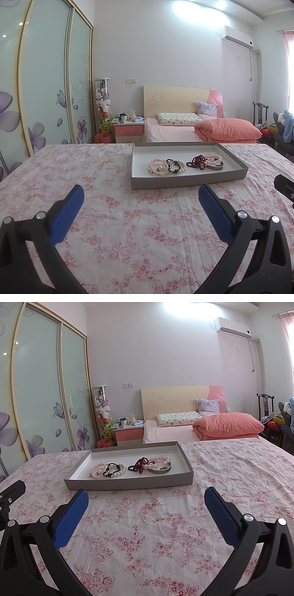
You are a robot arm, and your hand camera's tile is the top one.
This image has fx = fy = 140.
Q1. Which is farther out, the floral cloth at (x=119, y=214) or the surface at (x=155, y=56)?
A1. The surface at (x=155, y=56).

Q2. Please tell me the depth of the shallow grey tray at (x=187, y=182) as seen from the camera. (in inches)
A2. 12.1 in.

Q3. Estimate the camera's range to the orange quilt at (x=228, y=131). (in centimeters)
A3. 122.1 cm.

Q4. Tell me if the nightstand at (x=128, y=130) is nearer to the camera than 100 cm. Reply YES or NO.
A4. NO.

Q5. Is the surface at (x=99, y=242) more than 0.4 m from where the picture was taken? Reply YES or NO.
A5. NO.

